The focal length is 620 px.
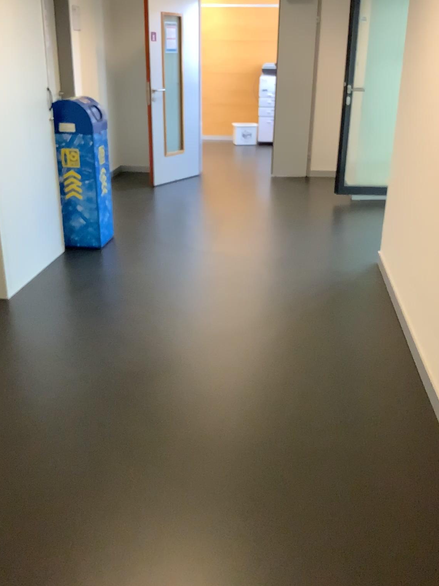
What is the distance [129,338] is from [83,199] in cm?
167

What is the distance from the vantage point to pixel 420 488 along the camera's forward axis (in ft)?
7.06

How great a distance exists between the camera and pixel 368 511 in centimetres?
204

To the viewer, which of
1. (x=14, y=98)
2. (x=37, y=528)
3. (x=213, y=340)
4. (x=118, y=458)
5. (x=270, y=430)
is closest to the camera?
(x=37, y=528)

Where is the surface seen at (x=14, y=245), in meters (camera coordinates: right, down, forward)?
(-1.25, -0.29, 3.79)

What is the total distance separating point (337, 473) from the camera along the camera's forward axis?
222 cm

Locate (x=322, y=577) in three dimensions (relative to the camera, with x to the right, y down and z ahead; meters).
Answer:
(0.30, 0.82, 1.78)

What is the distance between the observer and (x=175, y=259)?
4.47 metres

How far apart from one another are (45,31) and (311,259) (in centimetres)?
240

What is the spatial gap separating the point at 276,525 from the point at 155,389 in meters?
0.98

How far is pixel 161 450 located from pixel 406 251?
1908mm

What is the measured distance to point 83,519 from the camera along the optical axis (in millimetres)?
1981

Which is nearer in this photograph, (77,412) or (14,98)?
(77,412)

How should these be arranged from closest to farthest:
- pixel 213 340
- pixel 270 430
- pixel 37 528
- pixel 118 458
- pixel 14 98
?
pixel 37 528
pixel 118 458
pixel 270 430
pixel 213 340
pixel 14 98

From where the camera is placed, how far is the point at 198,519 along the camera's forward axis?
1990mm

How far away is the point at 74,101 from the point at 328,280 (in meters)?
2.26

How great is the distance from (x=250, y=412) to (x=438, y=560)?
38.0 inches

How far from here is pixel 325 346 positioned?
3.19m

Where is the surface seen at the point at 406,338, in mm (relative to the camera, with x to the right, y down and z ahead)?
(976, 234, 3257)

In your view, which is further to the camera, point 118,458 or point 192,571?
point 118,458

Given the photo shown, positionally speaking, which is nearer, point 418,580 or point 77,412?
point 418,580

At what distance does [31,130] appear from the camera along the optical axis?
4.06 m

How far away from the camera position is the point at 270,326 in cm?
341
